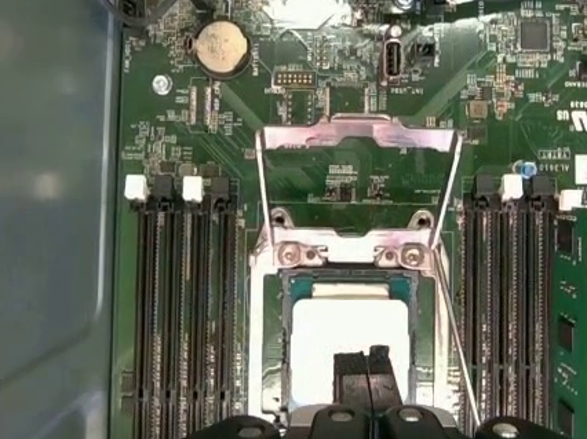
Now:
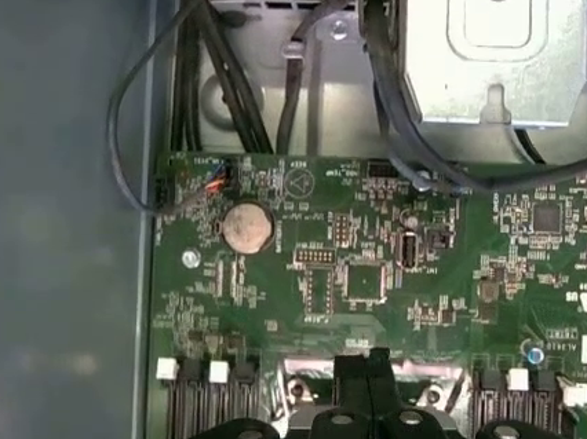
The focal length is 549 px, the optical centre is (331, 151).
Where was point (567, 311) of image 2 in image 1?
[558, 130]
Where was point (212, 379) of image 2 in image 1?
[186, 196]
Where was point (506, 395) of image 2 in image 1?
[499, 208]
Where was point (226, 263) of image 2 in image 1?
[200, 89]
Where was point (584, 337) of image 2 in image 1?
[577, 157]
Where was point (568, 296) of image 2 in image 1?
[559, 115]
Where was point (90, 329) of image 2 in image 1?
[49, 110]
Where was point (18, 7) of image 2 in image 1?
out of view
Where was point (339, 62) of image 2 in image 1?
out of view
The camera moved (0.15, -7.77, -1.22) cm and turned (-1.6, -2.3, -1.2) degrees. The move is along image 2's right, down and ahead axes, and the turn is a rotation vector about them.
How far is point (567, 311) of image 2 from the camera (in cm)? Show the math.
Match in image 1: (558, 130)
Lens distortion: small
Without the rotation = (558, 130) rotated by (1.6, 2.3, 1.2) degrees = (585, 119)
Shift in y = 119 - 311 = -192 px
Pixels from centre = 119 - 151 = -32 px
Depth = (focal length * move down - pixels from centre * move ahead) / shift = (549 * (-7.77) - (-32) * (-1.22)) / (-192) = (-4265.73 - 39.04) / (-192) = -4304.77 / (-192) = 22.4 cm
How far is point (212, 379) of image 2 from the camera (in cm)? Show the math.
Match in image 1: (186, 196)
Lens distortion: small
Without the rotation = (186, 196) rotated by (1.6, 2.3, 1.2) degrees = (209, 177)
Shift in y = 177 - 379 = -202 px
Pixels from centre = 177 - 151 = 26 px
Depth = (focal length * move down - pixels from centre * move ahead) / shift = (549 * (-7.77) - 26 * (-1.22)) / (-202) = (-4265.73 - (-31.72)) / (-202) = -4234.01 / (-202) = 21.0 cm
